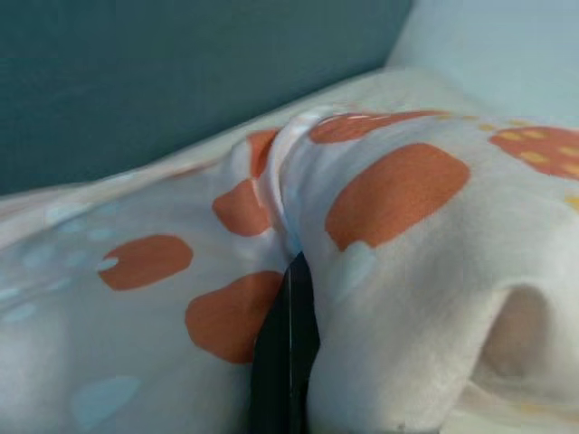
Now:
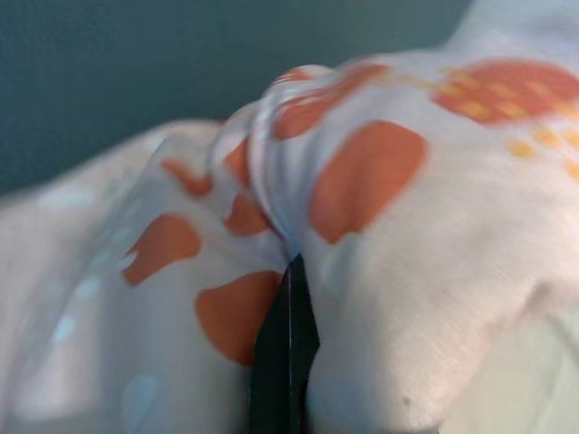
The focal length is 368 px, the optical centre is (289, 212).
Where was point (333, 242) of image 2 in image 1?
moved
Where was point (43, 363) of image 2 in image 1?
out of view
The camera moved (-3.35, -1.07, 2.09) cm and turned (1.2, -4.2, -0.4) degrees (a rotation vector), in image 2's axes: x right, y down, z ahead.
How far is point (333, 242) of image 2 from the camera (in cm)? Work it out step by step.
In image 1: it moved, so can't triangulate
Depth ≈ 7.2 cm
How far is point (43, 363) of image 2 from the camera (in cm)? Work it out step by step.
In image 1: out of view, so can't triangulate
Depth ≈ 8.2 cm
